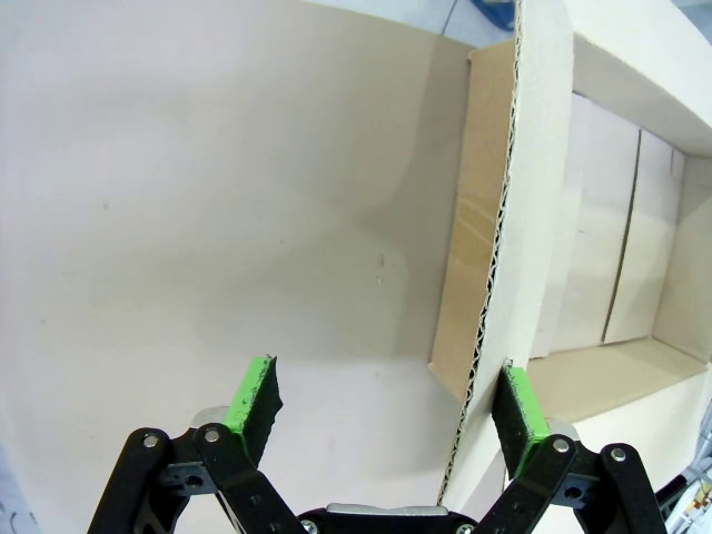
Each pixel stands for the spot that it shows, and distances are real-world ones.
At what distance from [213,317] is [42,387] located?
0.155 meters

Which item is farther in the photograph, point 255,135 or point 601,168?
point 601,168

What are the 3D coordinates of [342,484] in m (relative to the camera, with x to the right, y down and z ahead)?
(-0.013, 0.193, 0.335)

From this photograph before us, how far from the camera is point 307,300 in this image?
0.917ft

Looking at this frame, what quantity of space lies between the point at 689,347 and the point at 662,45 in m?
0.358

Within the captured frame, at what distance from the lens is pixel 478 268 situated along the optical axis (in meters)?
0.269

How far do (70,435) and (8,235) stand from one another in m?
0.163

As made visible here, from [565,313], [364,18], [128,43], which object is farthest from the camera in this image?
[565,313]

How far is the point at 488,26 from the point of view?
266 mm

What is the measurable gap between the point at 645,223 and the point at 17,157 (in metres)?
0.576

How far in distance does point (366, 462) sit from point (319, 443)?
5.2cm

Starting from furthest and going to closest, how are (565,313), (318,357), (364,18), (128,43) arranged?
1. (565,313)
2. (318,357)
3. (364,18)
4. (128,43)

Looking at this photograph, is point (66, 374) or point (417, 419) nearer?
point (66, 374)

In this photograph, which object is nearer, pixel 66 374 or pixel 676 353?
pixel 66 374

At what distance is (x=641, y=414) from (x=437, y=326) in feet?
0.681

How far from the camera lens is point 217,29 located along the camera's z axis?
21.3cm

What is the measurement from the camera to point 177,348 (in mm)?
259

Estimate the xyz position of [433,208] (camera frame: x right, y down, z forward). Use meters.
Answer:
(0.056, -0.047, 0.290)

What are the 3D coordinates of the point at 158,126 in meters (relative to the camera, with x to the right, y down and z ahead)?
(-0.123, -0.091, 0.219)

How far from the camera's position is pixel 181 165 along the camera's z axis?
23.1cm

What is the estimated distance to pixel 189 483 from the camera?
0.318ft

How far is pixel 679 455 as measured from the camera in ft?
1.016

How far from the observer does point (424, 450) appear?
1.153 feet
